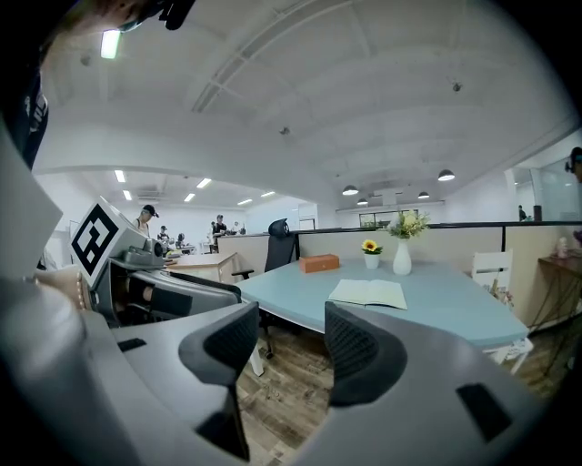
the surface at 294,347 → the notebook at 368,291 length: 3.2 ft
the notebook at 368,291 depth value: 1.6 ft
estimated depth of the surface at 363,253: 3.3 ft
the surface at 325,210 camera range: 19.6 ft
camera distance the surface at 212,211 minus the surface at 365,149: 6.2 ft
sensor-to-surface at 294,347 distance: 3.4 ft
the surface at 346,314 z distance from camera: 0.3 ft
